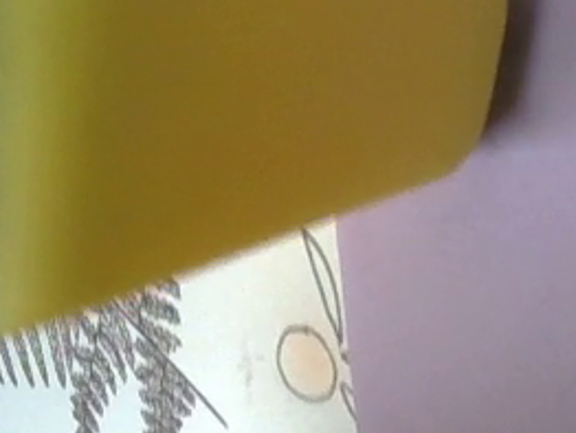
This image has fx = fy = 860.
[request] Check whether the distance from the camera to the surface at <152, 264> is below 3.4 cm.
A. Yes
B. No
[reply] B. No
[request] How far is the surface at <423, 374> from the surface at <533, 227>?
A. 1.8 cm
B. 3.8 cm
[reply] A. 1.8 cm
[request] Give me the direct distance from the surface at <20, 95> to the surface at <394, 308>.
A. 1.4 cm
B. 2.6 cm
C. 4.7 cm
D. 0.7 cm
[reply] C. 4.7 cm
[request] Range to the surface at <20, 95>?
A. 4.1 cm
B. 0.9 cm
C. 8.9 cm
D. 1.9 cm
[reply] A. 4.1 cm
